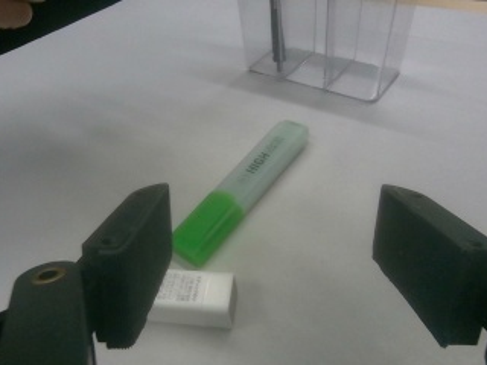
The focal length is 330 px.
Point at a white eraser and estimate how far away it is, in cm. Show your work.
Pixel: (195, 300)
Endpoints: (190, 325), (195, 270)
Span in pixels = sqrt((195 - 190)^2 + (325 - 270)^2) = 55 px
Actual span ≈ 2.4 cm
Depth = focal length * actual span / span in pixels = 330 * 2.4 / 55 = 14.4 cm
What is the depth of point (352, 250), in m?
0.172
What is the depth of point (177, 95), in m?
0.301
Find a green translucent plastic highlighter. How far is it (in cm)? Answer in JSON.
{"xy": [201, 231], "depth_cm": 17.7}
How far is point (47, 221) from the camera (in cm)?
21.2
